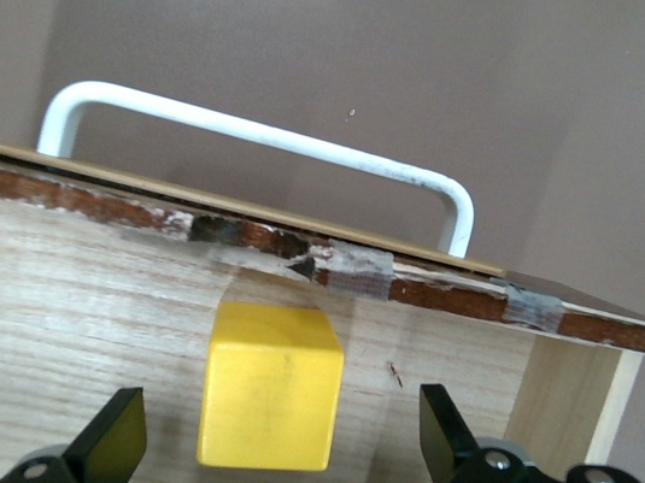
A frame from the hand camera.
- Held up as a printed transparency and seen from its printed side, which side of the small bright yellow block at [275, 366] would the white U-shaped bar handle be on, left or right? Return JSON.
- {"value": "left"}
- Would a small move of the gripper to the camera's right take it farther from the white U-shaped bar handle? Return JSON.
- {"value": "yes"}
